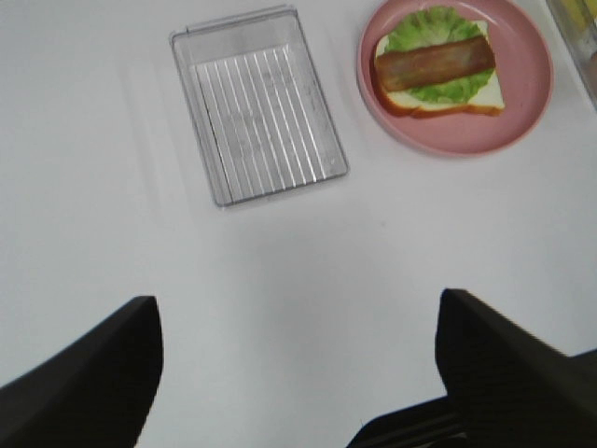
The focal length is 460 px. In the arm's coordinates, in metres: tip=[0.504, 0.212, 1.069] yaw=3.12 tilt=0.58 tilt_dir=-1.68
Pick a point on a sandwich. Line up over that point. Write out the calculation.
Sandwich: at (434, 63)
Going straight down, the gripper lands at: (267, 308)
Offset right in the image: about 0.166 m
Offset up in the image: about 0.254 m
Image right, in the arm's axes = (cos(yaw), sin(yaw)) = (cos(3.12), sin(3.12)) = (-1.000, 0.022)
Image up, in the arm's axes = (-sin(yaw), cos(yaw)) = (-0.022, -1.000)
Move = offset right * image right + offset up * image up = 0.166 * (-1.000, 0.022) + 0.254 * (-0.022, -1.000) = (-0.172, -0.250) m
Goal = tip + move = (0.504, 0.212) + (-0.172, -0.250) = (0.332, -0.038) m
Length of the move = sqrt((-0.172)^2 + (-0.250)^2) = 0.303 m
Lined up already (within 0.02 m)? 0.303 >= 0.02, so no
